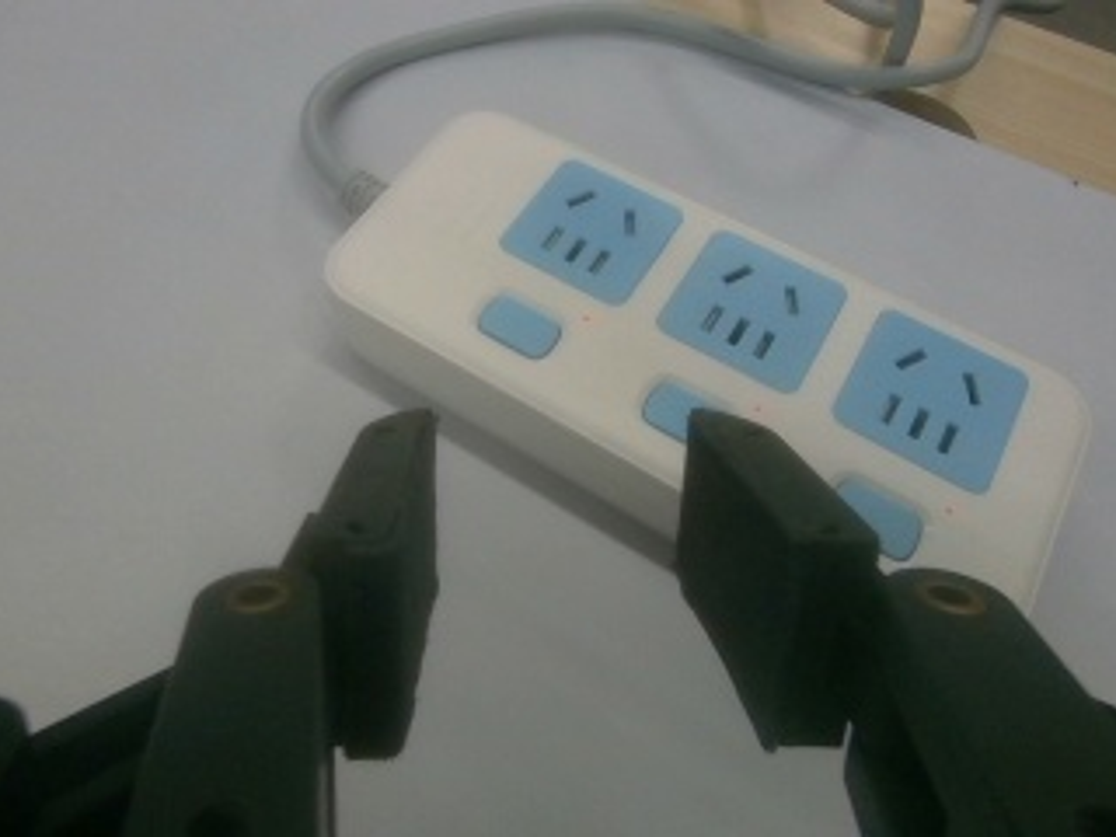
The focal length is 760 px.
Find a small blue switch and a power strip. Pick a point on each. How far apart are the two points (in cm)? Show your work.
Small blue switch: pixel (517, 326), depth ≈ 17.1 cm
Power strip: pixel (580, 305), depth ≈ 17.4 cm
Difference across the image ≈ 1.5 cm
Depth difference = 17.4 - 17.1 = 0.3 cm
Straight-line distance = √(difference across the image² + depth difference²) = √(1.5² + 0.3²) = 1.5 cm
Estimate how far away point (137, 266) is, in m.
0.216
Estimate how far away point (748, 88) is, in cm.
24.7
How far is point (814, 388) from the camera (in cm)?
16.3
